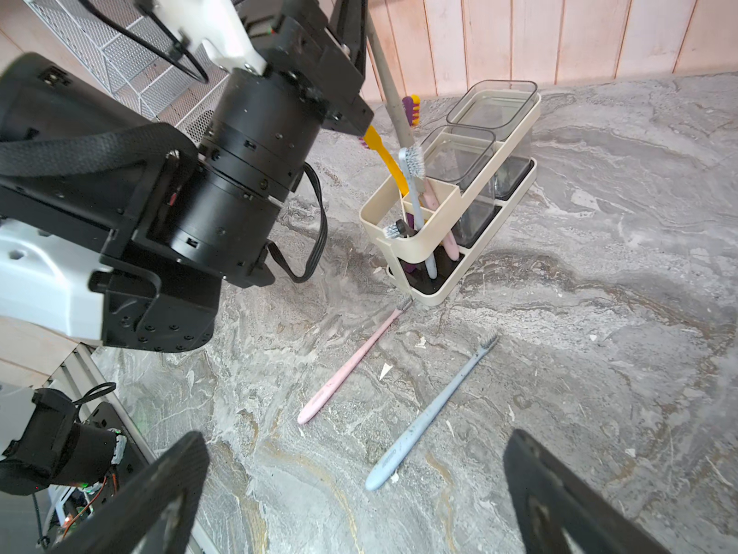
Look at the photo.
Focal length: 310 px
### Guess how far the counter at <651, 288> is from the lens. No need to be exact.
It's 0.30 m away.

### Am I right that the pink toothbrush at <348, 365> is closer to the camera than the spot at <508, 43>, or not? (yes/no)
Yes

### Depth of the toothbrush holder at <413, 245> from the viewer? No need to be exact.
Its depth is about 0.29 m.

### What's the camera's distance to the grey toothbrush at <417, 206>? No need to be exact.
It's roughly 0.30 m from the lens.

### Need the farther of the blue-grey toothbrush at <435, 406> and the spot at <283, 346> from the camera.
The spot at <283, 346>, by depth.

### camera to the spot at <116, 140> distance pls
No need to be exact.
I'd say 0.14 m.

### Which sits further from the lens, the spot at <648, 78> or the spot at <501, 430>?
The spot at <648, 78>, I'd say.

